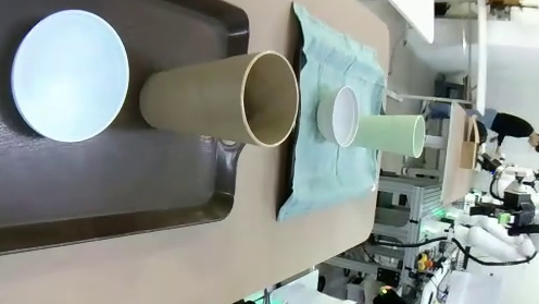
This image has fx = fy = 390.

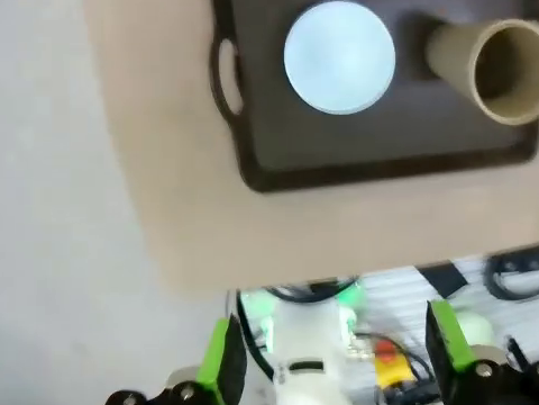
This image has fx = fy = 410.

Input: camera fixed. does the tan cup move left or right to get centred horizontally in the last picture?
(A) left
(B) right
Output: A
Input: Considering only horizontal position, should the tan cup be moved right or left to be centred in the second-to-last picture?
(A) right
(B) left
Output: A
